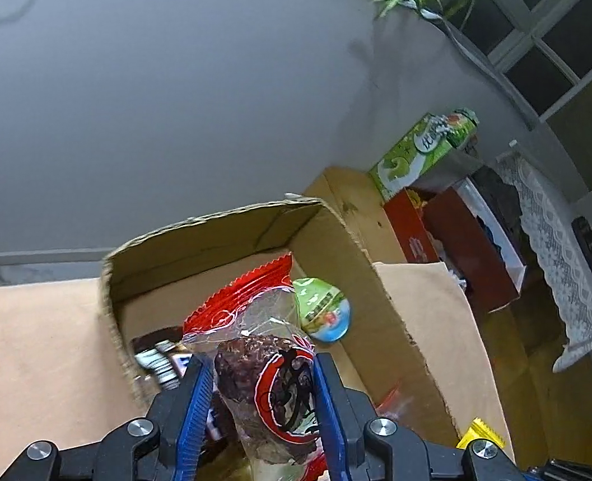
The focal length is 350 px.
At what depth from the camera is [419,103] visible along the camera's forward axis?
0.718 metres

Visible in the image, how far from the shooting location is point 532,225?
96.7 centimetres

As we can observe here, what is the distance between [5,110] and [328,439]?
2.007 ft

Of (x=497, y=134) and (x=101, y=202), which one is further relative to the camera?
(x=497, y=134)

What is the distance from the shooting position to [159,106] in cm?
52.0

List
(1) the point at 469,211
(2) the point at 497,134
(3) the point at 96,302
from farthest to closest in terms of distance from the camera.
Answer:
(2) the point at 497,134, (1) the point at 469,211, (3) the point at 96,302

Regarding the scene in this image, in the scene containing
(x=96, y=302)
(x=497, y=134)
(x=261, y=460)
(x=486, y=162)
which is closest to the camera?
(x=261, y=460)

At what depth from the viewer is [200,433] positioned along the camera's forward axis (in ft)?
0.268

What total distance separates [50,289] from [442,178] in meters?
0.847

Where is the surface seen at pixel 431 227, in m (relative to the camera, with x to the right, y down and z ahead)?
(0.325, -0.036, 0.778)

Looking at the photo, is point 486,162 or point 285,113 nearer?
point 285,113

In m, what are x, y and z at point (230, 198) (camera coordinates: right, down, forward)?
(-0.160, -0.105, 0.833)

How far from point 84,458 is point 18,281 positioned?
928mm

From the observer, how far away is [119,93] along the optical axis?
461 mm

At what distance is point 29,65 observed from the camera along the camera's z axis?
33.9 cm

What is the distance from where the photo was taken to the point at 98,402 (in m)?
0.158

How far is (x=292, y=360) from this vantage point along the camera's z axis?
10.7 centimetres

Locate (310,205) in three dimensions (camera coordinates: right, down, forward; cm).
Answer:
(1.0, -2.5, 23.9)

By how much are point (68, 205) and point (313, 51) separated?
1.927ft

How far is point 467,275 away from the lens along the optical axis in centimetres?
75.2

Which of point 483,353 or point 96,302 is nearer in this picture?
point 96,302

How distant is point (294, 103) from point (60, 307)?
1.851 feet

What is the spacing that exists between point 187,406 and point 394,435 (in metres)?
0.054
